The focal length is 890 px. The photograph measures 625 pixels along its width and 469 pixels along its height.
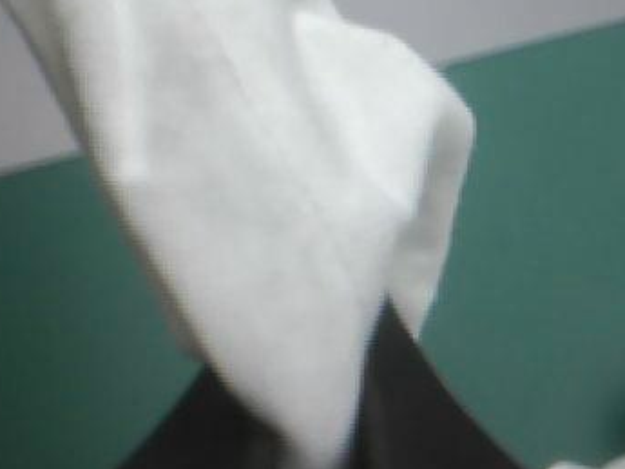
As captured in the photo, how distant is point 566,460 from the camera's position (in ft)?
1.779

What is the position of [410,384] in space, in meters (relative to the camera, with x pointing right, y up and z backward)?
(0.010, -0.015, -0.092)

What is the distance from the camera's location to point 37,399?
547 mm

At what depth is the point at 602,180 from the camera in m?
0.639

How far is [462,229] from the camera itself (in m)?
0.615

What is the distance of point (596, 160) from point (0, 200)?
420mm

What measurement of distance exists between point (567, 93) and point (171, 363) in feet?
1.170

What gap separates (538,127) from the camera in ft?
2.167

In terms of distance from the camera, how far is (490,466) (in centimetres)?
8.1

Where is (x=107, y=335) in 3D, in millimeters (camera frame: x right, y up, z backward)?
(-127, -62, -569)

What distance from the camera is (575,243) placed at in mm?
612

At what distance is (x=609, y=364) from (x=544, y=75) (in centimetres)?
23.4

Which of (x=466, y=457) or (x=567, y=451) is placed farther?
(x=567, y=451)

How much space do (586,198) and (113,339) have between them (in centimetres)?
33.3

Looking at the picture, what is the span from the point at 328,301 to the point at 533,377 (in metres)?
0.495

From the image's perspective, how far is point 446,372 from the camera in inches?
22.34

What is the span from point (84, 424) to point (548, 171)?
35.2 cm

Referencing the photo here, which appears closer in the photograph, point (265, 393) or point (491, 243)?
point (265, 393)

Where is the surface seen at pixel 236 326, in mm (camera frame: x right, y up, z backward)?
(-8, -9, -93)

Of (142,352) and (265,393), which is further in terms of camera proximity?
(142,352)

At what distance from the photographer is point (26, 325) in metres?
0.569
